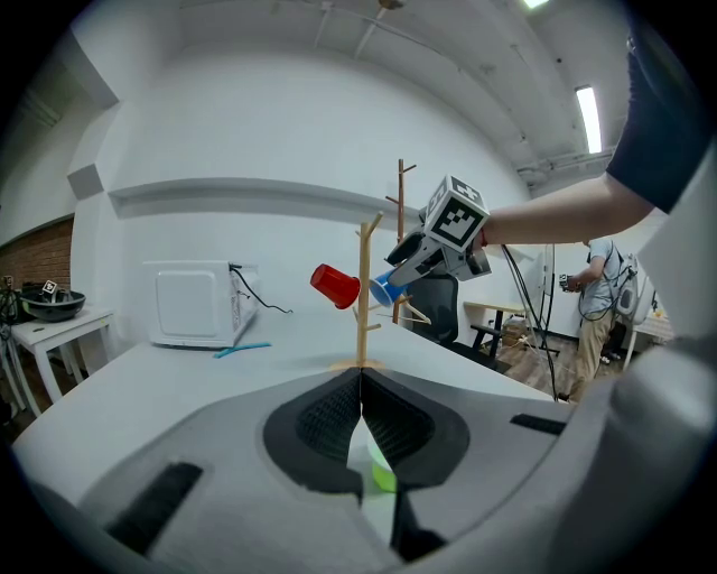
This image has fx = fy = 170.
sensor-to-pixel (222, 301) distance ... 387 millimetres
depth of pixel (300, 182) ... 860 millimetres
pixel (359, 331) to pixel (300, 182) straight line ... 923 millimetres
